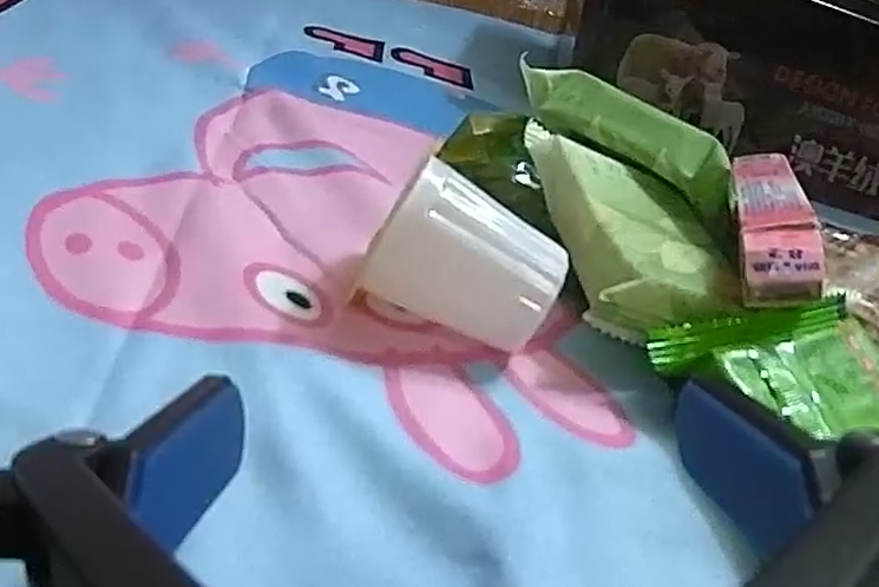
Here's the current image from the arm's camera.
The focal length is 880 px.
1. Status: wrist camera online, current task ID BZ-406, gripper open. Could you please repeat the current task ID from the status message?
The current task ID is BZ-406.
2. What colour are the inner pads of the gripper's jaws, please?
The inner pads of the gripper's jaws are blue.
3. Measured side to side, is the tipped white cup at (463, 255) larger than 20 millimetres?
Yes.
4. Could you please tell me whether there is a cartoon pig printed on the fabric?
Yes, there is.
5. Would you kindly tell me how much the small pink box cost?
Sorry, the photo can't show that.
